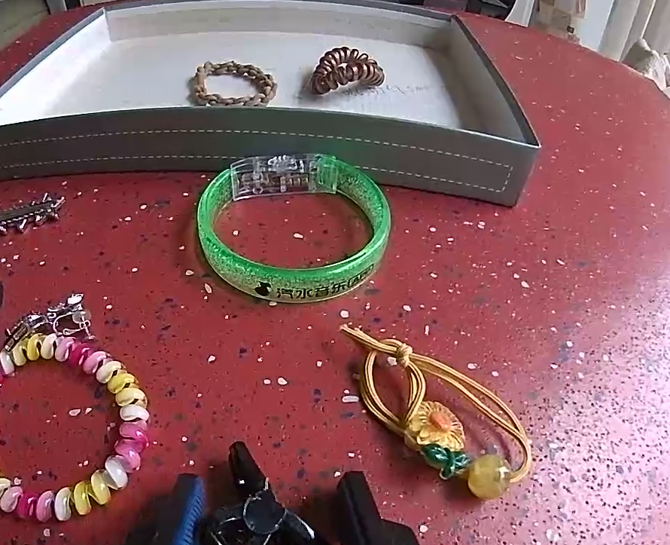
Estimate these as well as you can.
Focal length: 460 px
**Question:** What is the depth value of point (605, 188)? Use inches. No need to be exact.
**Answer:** 10 in

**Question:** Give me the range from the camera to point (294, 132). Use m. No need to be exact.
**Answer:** 0.19 m

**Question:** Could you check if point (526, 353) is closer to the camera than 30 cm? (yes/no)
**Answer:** yes

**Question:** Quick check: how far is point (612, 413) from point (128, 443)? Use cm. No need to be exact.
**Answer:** 17 cm

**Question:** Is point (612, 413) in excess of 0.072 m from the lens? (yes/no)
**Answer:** yes

